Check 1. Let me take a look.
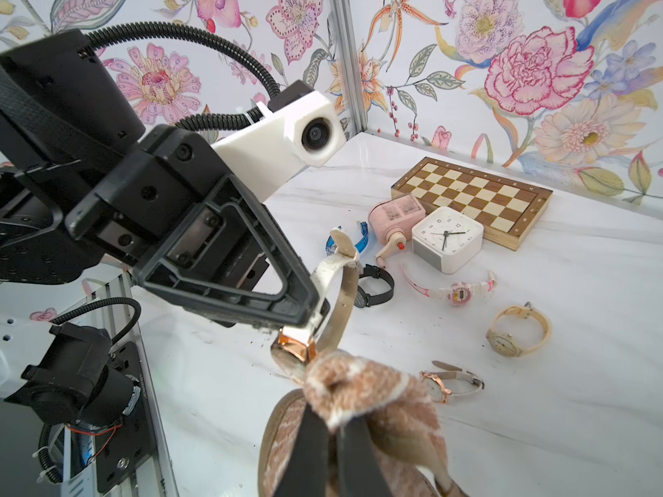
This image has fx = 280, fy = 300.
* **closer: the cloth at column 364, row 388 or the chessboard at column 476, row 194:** the cloth
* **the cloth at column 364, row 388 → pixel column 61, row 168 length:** 0.16 meters
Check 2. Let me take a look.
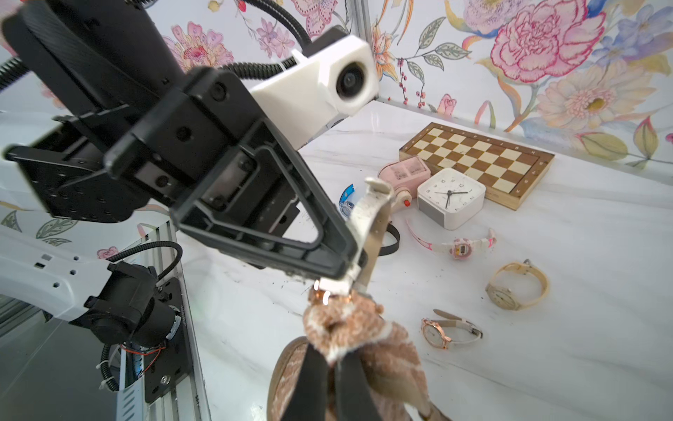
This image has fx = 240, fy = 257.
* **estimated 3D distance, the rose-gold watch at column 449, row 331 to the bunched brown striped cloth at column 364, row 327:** 0.30 meters
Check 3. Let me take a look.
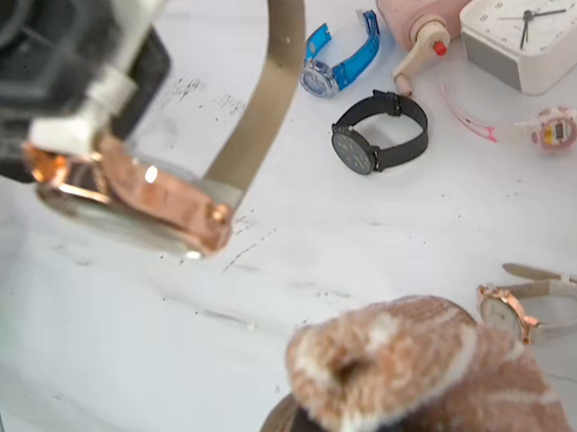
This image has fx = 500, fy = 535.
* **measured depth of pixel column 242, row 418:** 0.35 meters
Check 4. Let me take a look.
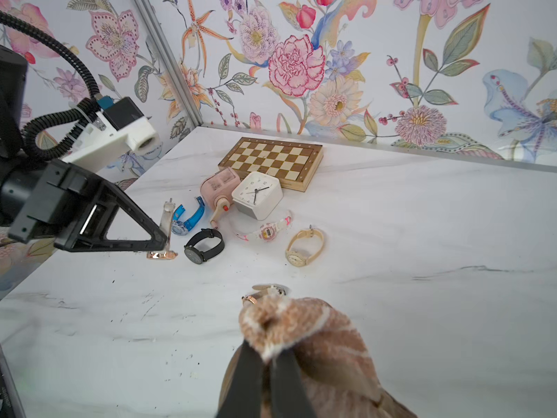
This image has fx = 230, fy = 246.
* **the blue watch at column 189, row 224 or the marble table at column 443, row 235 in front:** the marble table
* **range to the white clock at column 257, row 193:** 0.49 meters
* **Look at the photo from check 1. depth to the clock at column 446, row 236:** 0.44 meters
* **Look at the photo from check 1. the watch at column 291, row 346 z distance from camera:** 0.11 meters
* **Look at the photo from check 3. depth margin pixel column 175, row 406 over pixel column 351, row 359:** 0.29 meters
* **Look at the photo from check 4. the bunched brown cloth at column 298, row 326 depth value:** 0.08 meters
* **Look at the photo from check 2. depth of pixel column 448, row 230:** 0.40 meters
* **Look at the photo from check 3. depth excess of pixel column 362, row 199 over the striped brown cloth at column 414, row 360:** 0.31 meters
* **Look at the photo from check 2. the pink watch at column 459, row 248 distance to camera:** 0.36 meters
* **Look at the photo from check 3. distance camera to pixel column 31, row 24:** 0.07 meters
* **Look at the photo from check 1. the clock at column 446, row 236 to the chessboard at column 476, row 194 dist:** 0.12 meters
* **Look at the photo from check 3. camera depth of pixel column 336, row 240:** 0.38 meters
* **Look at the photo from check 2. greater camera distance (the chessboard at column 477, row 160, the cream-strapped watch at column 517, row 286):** the chessboard
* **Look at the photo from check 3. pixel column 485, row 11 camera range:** 0.38 meters
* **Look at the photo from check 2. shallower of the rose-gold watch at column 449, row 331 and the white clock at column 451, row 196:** the rose-gold watch
